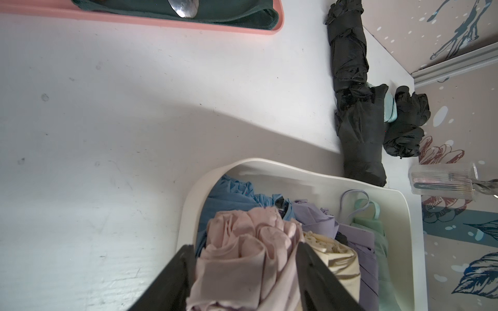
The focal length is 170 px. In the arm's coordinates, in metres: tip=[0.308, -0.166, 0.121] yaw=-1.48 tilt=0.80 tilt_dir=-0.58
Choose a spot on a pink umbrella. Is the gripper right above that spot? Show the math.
Pink umbrella: pixel (243, 258)
Spot straight below the gripper: (222, 235)
Gap right in the picture: about 0.006 m
Gap up in the picture: about -0.010 m
Picture right, in the arm's axes = (cos(yaw), sin(yaw)) = (cos(-1.48), sin(-1.48)) = (0.091, -0.996)
Picture up, in the arm's axes = (-sin(yaw), cos(yaw)) = (0.996, 0.091)
Move = gap right * picture right + gap up * picture up = 0.006 * (0.091, -0.996) + (-0.010) * (0.996, 0.091) = (-0.009, -0.007) m
Goal = tip + move = (0.308, -0.166) + (-0.009, -0.007) = (0.299, -0.173) m
Distance to move = sqrt((-0.009)^2 + (-0.007)^2) = 0.011 m
Lined up (within 0.02 m)? 0.011 < 0.02, so yes
